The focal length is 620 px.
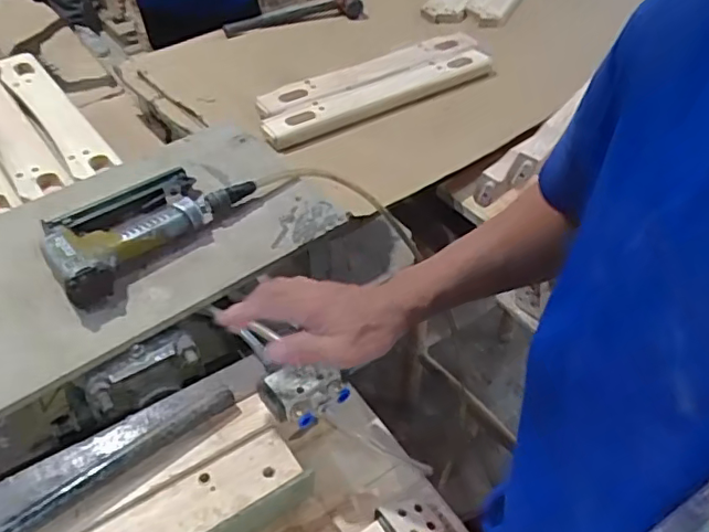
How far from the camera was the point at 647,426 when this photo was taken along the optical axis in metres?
0.291

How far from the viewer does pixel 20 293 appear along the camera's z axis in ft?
2.192

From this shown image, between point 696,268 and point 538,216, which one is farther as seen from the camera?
point 538,216

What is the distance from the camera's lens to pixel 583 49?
1597 millimetres

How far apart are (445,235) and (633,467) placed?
919mm

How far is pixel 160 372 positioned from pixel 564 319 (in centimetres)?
44.2

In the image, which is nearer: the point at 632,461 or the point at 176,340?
the point at 632,461

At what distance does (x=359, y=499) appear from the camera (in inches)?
25.07

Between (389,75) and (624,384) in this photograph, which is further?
(389,75)

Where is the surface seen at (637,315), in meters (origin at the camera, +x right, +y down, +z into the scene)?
(0.132, 0.023, 0.291)

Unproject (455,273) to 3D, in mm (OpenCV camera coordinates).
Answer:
(92, 6, 566)

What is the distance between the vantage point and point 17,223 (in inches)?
28.80

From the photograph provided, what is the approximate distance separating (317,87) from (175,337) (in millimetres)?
635

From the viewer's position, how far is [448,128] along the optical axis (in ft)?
3.828

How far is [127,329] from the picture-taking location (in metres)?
0.642

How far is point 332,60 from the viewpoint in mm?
1468

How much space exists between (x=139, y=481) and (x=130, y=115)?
1.040m

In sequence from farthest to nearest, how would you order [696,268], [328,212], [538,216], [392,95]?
[392,95]
[328,212]
[538,216]
[696,268]

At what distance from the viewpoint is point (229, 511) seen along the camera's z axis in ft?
1.820

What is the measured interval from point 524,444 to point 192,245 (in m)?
0.440

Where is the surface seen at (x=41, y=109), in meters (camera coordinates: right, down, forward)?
(-0.545, -0.272, 1.083)

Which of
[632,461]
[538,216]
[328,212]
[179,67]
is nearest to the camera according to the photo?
[632,461]

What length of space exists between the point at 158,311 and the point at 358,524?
30.0 centimetres
